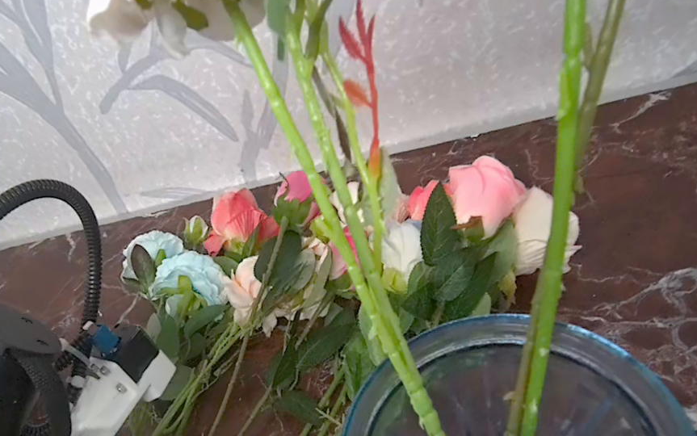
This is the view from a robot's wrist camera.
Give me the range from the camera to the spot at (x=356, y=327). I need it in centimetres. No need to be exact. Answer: 45
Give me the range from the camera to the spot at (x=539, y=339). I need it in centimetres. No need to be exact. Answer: 18
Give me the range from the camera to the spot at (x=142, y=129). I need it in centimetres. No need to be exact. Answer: 69
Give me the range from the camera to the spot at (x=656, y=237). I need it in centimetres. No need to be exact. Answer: 48
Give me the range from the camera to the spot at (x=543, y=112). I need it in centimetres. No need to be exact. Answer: 63
